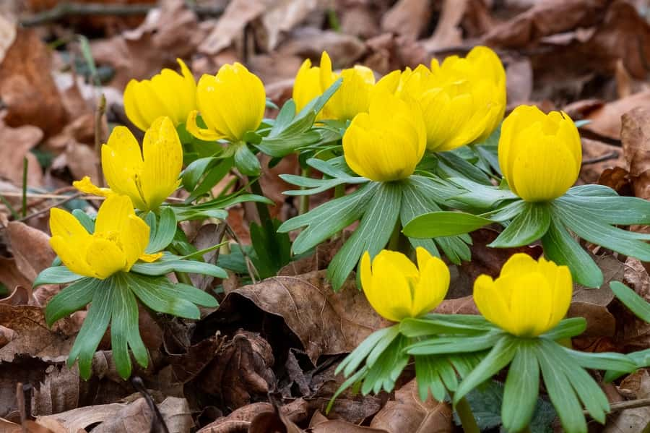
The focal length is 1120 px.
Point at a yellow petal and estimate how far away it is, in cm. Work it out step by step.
Position in the image: (160, 162)
Opposite edges: (156, 208), (165, 117)
Size in the image = √((165 - 156)² + (208 - 117)²) = 91 px
Actual size ≈ 2.8 cm
Depth = focal length · actual size / size in the image = 1120 · 2.8 / 91 = 34.5 cm
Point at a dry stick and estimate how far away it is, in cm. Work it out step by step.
Position in the image: (99, 138)
Opposite edges: (99, 185), (102, 93)
Size in the image = √((102 - 99)² + (185 - 93)²) = 92 px
Actual size ≈ 3.8 cm
Depth = focal length · actual size / size in the image = 1120 · 3.8 / 92 = 46.3 cm
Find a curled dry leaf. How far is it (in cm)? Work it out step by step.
Position in the image: (313, 311)
Opposite edges: (230, 293), (385, 324)
Size in the image = √((385 - 230)² + (324 - 293)²) = 158 px
Actual size ≈ 5.1 cm
Depth = focal length · actual size / size in the image = 1120 · 5.1 / 158 = 36.2 cm
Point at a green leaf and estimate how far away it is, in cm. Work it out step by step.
Position in the image: (367, 232)
Opposite edges: (331, 284), (401, 186)
Size in the image = √((401 - 331)² + (284 - 186)²) = 120 px
Actual size ≈ 3.5 cm
Depth = focal length · actual size / size in the image = 1120 · 3.5 / 120 = 32.7 cm
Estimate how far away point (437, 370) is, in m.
0.280
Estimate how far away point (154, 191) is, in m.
0.343
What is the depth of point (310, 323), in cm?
36.1
